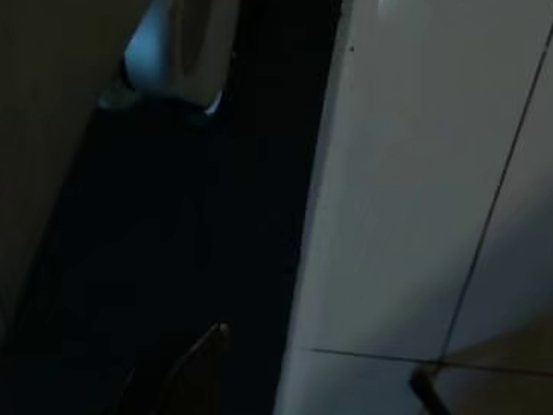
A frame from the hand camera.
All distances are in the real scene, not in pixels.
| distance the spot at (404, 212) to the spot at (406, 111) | 108 mm |
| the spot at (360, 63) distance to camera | 602 mm |
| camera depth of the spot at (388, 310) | 699 mm |
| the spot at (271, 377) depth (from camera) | 727 mm |
